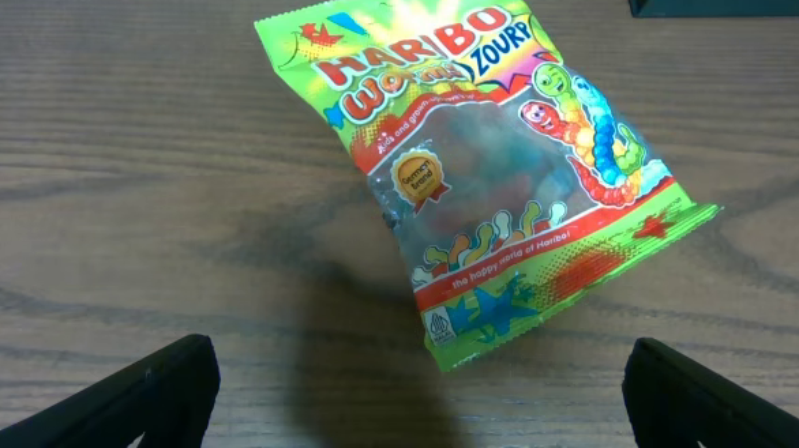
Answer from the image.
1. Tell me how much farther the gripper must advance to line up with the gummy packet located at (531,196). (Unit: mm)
92 millimetres.
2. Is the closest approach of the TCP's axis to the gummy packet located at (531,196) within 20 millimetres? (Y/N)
N.
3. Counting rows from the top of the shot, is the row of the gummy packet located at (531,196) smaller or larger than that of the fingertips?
Smaller.
